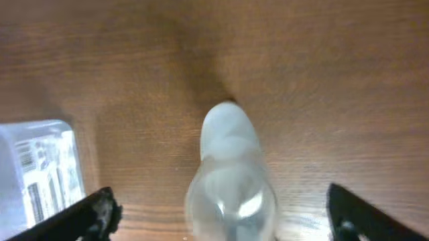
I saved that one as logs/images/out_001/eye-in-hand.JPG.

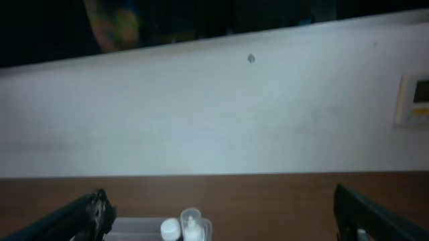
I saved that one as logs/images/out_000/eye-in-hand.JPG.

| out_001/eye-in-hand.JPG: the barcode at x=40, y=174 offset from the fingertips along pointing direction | 0.06 m |
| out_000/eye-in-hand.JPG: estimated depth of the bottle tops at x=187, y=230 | 0.33 m |
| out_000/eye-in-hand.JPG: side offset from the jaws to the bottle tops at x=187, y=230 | left 0.04 m |
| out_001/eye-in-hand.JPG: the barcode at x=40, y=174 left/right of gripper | left |
